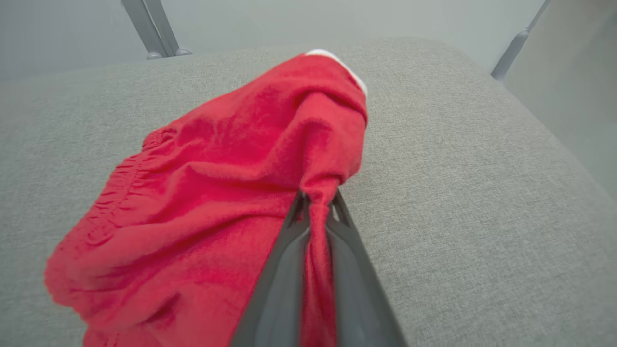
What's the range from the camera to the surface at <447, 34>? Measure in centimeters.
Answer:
64.2
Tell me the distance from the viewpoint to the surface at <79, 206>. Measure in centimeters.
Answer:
16.9
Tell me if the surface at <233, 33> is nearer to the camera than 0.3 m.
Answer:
No
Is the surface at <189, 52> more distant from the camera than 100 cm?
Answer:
No
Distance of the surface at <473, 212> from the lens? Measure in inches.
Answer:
7.1
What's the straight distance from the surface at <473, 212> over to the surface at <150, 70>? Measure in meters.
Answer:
0.371
